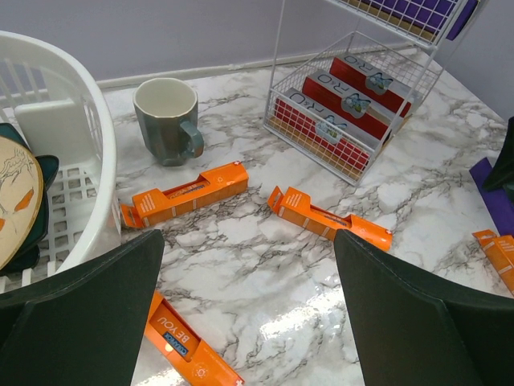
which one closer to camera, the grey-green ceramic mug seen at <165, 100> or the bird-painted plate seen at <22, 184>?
The bird-painted plate

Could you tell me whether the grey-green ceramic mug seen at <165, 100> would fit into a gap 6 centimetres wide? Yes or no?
No

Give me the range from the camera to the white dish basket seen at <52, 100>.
41.3 centimetres

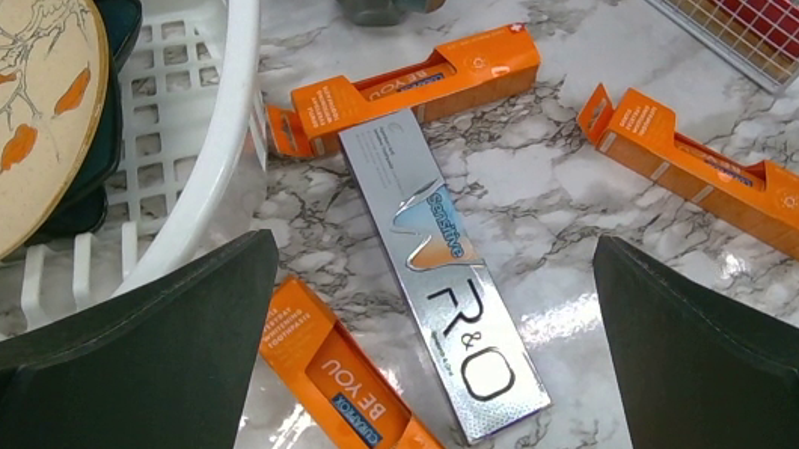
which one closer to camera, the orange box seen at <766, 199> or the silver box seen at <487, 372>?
The silver box

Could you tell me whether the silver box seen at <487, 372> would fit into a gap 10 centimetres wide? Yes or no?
Yes

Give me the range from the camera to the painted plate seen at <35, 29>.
32.0 centimetres

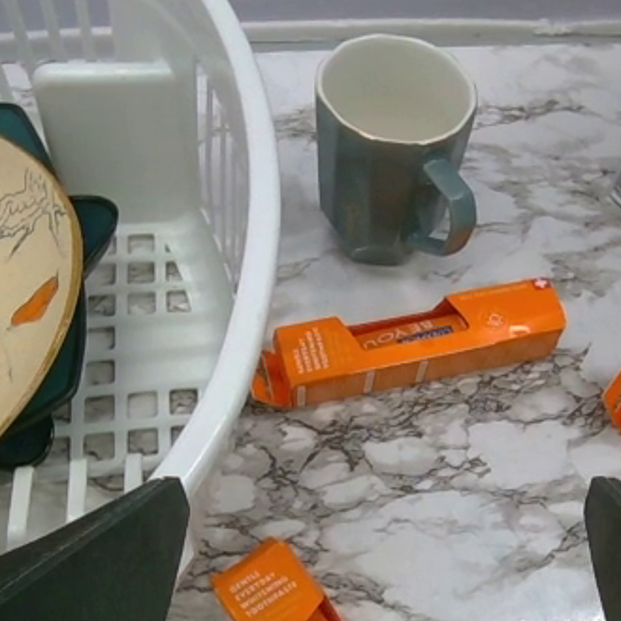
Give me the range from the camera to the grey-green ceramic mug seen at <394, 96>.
40.3 centimetres

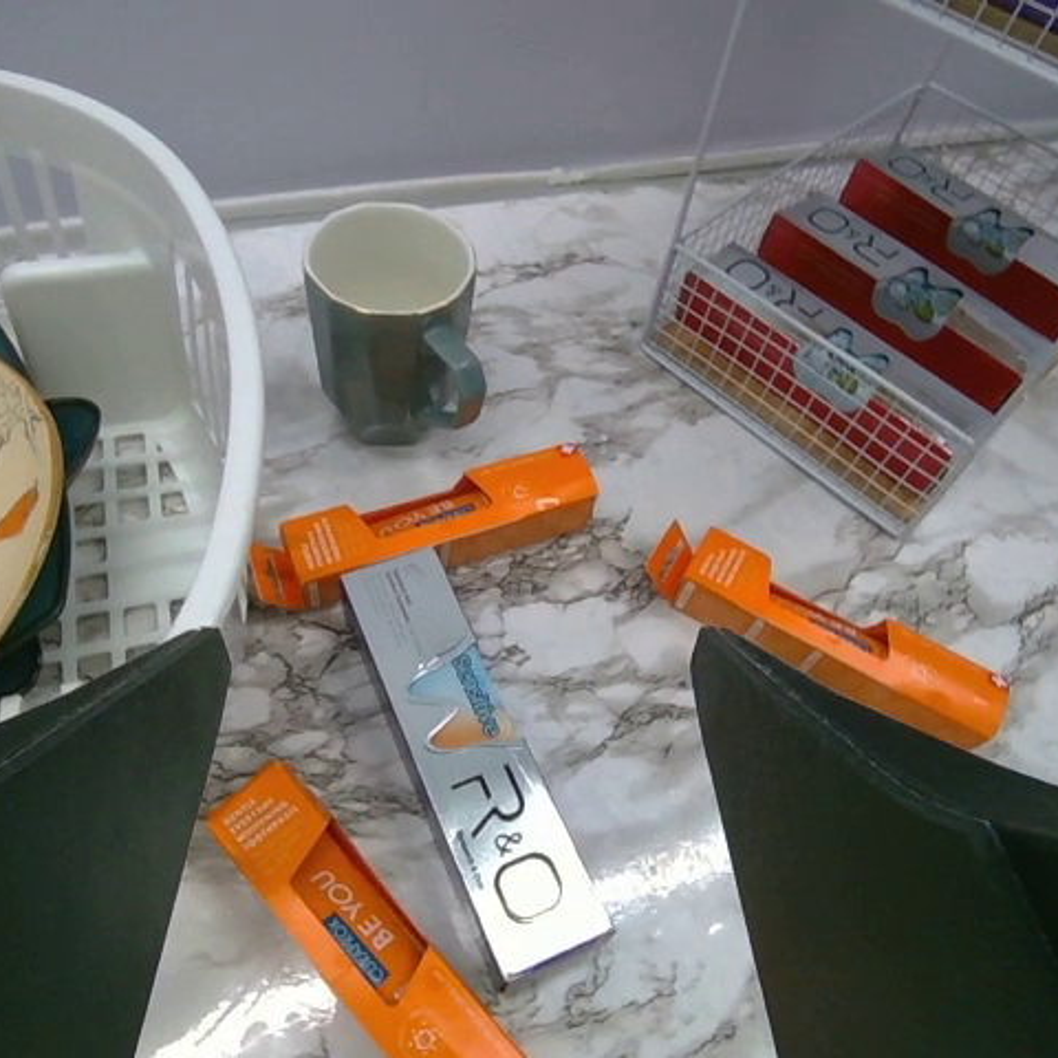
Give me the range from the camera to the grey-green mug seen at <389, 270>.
44.4 centimetres

